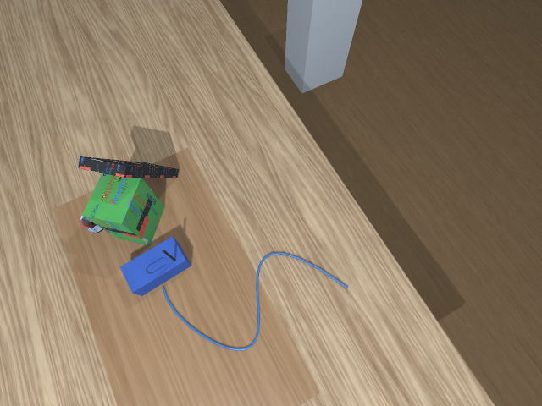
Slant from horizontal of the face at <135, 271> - 0 degrees
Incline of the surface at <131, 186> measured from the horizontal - 1 degree
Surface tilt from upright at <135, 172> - 0 degrees
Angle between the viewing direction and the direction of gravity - 23 degrees
